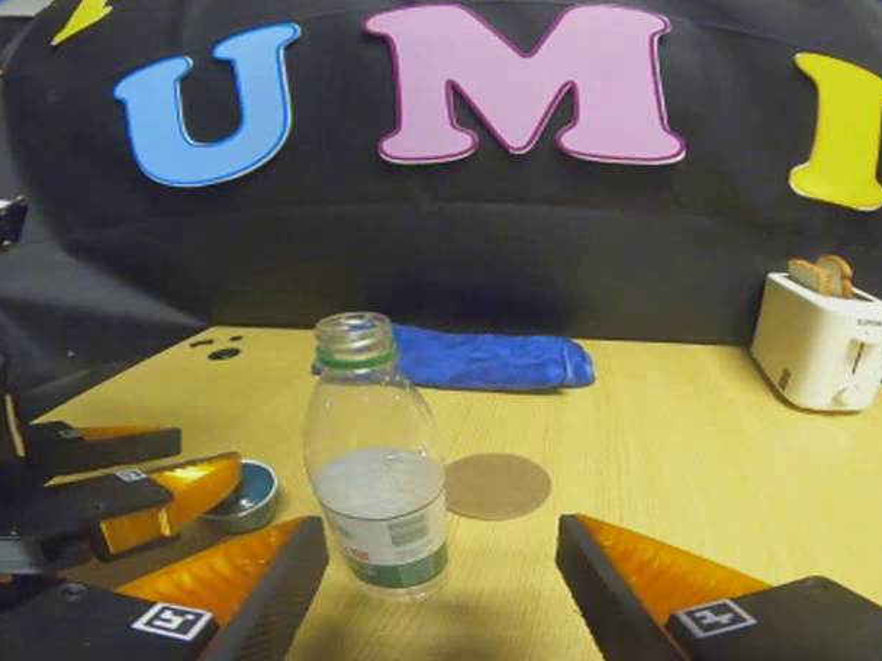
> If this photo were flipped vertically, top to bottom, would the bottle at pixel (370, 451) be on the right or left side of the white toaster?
left
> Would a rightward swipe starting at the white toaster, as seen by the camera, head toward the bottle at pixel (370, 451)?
no
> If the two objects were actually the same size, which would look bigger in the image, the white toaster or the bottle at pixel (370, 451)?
the bottle
